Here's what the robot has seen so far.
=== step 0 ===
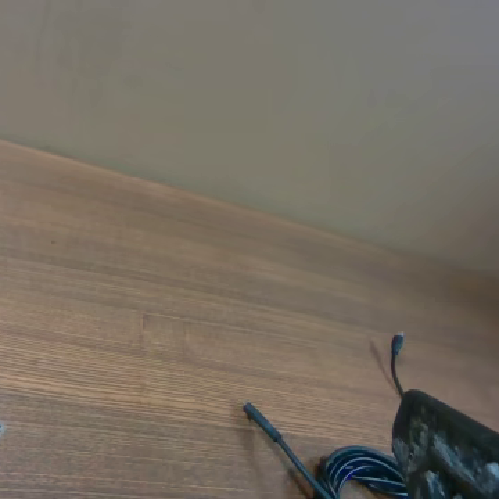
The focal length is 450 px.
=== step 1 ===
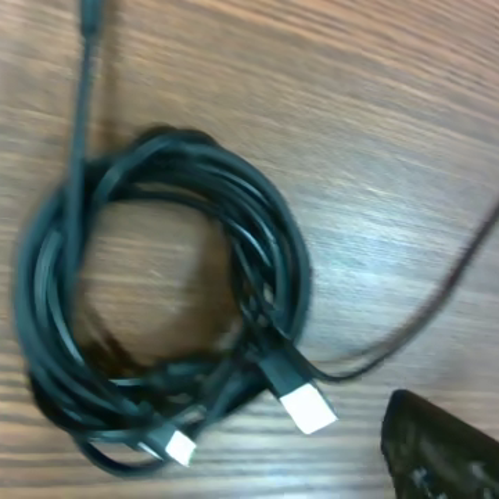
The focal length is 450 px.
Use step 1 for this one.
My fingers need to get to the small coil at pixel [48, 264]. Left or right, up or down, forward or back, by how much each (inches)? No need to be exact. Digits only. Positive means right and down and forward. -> [-2, 0, 2]
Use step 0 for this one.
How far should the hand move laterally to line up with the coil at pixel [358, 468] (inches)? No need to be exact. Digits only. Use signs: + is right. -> 5
